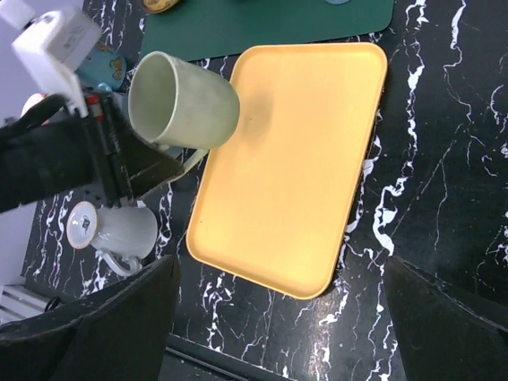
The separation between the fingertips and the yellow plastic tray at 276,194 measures 29.8 centimeters.
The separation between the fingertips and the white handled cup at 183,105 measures 23.6 centimeters.
